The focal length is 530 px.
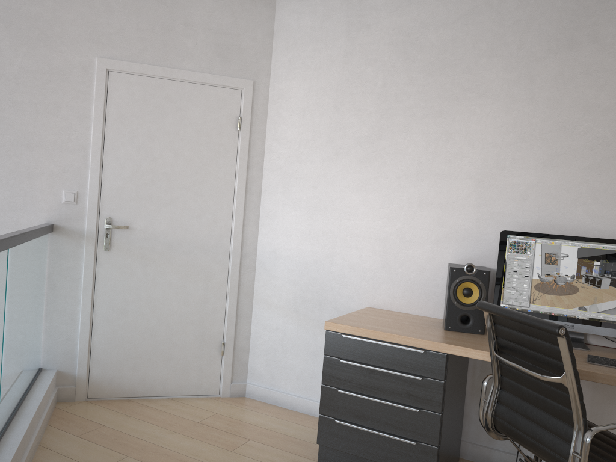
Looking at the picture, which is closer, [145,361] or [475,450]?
[475,450]

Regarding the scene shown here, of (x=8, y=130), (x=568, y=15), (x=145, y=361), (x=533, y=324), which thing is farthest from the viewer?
(x=145, y=361)

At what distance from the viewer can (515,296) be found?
2.68 metres

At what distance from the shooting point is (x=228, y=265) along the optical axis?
3578 mm

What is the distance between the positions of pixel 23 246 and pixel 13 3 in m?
1.54

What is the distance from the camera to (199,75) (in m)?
3.43

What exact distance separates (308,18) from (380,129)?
0.90m

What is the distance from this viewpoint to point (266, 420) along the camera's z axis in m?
3.28

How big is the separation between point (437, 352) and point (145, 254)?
6.34 ft

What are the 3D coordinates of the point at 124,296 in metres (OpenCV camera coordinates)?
(-1.17, 0.42, 3.38)

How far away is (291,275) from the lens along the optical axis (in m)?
3.49

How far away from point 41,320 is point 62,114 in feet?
4.07

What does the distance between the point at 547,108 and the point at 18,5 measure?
3032mm

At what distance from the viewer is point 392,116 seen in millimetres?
3174

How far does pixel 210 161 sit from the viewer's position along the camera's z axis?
137 inches

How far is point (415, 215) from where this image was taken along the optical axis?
3108mm

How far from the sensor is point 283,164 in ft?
11.6

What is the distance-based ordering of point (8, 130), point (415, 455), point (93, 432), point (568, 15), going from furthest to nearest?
1. point (8, 130)
2. point (93, 432)
3. point (568, 15)
4. point (415, 455)

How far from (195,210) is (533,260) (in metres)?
2.05

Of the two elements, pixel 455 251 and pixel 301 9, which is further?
pixel 301 9

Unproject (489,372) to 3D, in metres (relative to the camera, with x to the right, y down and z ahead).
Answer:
(0.99, 0.77, 2.91)

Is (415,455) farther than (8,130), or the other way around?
(8,130)

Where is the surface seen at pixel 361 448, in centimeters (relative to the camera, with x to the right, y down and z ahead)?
(26, 107, 262)
